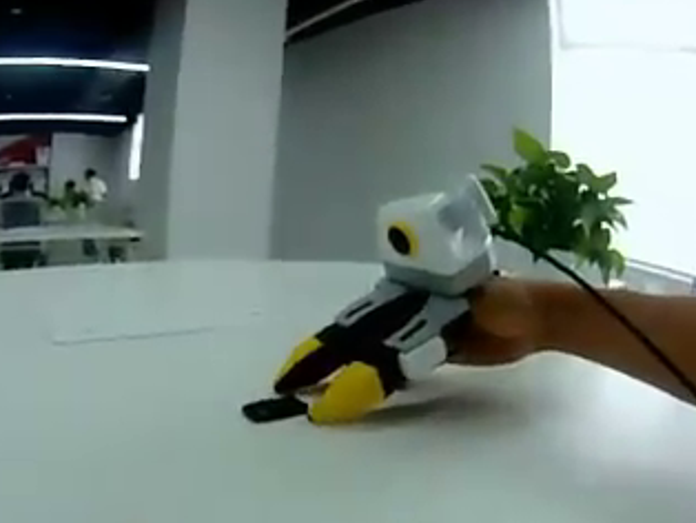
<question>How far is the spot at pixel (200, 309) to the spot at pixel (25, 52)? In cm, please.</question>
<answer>About 435.9 centimeters.</answer>
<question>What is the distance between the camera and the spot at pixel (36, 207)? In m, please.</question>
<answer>About 3.318 meters.</answer>
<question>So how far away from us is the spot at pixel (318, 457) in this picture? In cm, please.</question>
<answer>About 24.5 centimeters.</answer>
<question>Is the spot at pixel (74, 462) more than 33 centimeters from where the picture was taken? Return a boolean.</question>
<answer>False</answer>
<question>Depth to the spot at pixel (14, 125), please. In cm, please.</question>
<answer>About 440.5 centimeters.</answer>
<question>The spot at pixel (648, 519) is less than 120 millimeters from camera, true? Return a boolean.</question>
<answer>False</answer>
